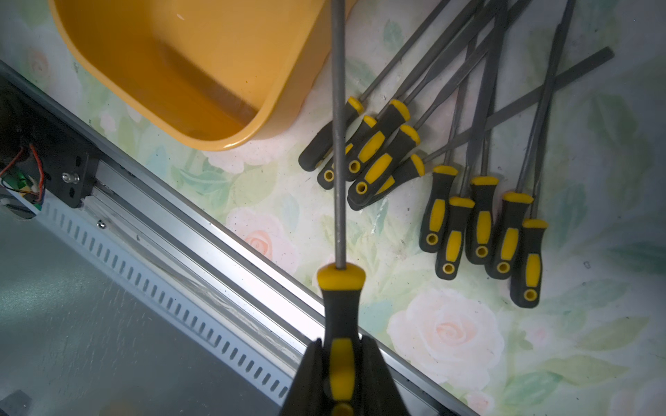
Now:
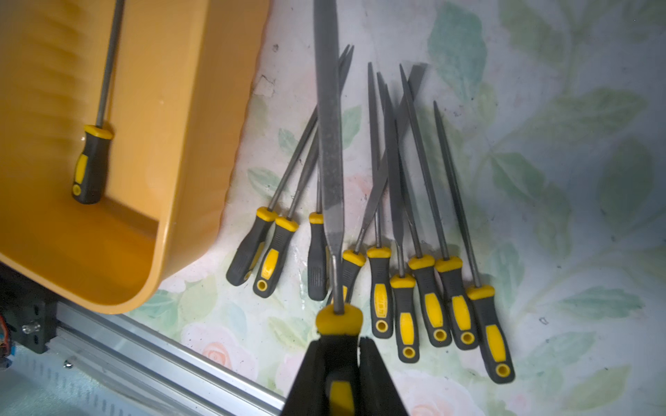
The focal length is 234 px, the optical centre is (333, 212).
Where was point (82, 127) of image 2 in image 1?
out of view
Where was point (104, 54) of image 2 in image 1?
out of view
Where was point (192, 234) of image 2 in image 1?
[290, 95]
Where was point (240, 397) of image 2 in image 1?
[273, 288]
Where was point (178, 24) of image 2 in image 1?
out of view
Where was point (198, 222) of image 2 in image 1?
[297, 86]
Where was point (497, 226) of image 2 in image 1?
[575, 167]
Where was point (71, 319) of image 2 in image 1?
[111, 181]
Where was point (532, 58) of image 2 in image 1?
out of view
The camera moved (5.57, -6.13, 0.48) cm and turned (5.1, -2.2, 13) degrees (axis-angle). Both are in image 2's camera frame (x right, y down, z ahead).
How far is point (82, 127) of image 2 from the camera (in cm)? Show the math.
Same point in image 1: out of view, so can't triangulate
Estimated depth ≈ 18.9 cm
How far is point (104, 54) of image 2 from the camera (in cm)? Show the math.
Same point in image 1: out of view, so can't triangulate
Estimated depth ≈ 17.8 cm
